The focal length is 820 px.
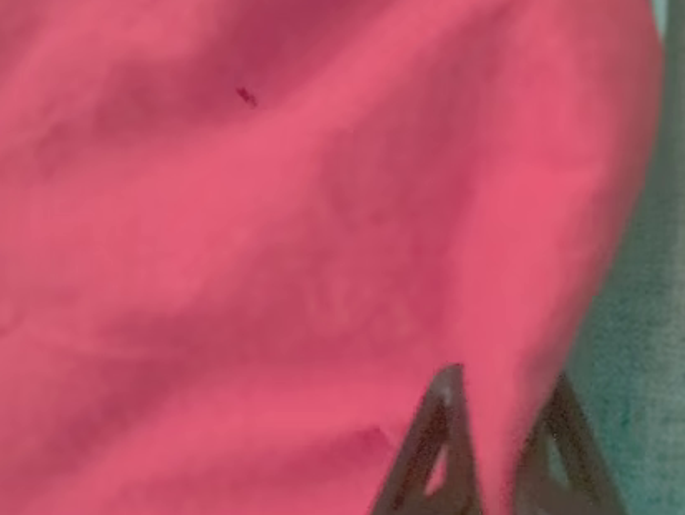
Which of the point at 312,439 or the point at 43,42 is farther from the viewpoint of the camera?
the point at 43,42

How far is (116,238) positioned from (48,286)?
1.4 centimetres

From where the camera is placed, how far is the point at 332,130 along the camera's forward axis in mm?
109

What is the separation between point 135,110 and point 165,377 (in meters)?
0.039

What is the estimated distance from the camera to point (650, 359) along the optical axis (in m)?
0.108

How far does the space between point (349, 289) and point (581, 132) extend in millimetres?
37

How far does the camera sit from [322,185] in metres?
0.109

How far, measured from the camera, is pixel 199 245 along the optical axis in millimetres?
118

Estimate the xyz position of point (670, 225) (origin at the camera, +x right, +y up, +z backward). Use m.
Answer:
(0.046, 0.005, -0.111)

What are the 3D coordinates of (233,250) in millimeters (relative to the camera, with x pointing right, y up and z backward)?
(-14, 1, -114)

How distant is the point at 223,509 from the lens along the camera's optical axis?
0.117 m

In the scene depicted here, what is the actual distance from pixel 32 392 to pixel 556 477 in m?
0.084

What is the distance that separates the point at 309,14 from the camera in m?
0.115

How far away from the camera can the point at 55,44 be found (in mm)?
132

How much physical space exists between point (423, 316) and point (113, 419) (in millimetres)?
51

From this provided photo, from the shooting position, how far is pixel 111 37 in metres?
0.127

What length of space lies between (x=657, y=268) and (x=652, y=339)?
1.0 centimetres

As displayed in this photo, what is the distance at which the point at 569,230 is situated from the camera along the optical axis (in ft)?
0.299

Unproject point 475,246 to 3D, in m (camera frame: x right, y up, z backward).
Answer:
(0.017, 0.001, -0.103)
